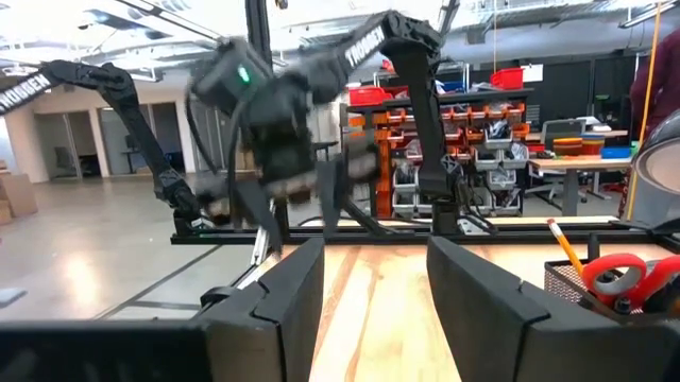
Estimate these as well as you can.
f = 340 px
the organizer seen at (563, 281) depth along approach from the fingertips (cm):
16.9
the organizer seen at (563, 281) left or right of hand:
right
